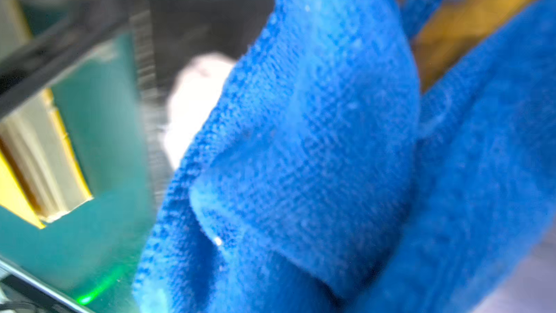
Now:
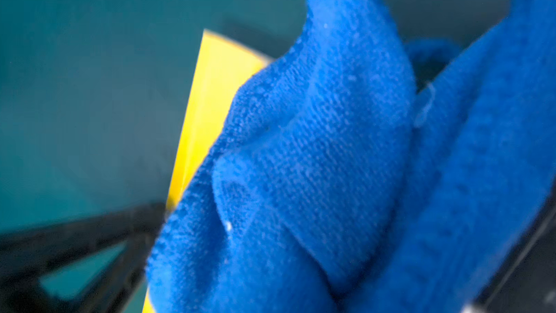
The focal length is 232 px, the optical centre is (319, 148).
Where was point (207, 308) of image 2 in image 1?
moved
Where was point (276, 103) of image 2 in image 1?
moved
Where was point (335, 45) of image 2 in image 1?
moved
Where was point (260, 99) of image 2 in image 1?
moved
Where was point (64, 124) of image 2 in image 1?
out of view
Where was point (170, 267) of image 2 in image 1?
moved
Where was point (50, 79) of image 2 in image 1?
out of view
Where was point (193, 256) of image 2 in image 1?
moved
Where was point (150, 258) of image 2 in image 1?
moved
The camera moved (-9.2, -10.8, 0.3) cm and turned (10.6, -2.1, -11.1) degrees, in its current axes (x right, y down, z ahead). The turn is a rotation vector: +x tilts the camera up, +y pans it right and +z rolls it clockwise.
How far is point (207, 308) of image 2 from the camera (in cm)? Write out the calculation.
Match in image 1: it moved, so can't triangulate
Depth ≈ 7.3 cm
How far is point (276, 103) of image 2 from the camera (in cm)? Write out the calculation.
Match in image 1: it moved, so can't triangulate
Depth ≈ 8.0 cm
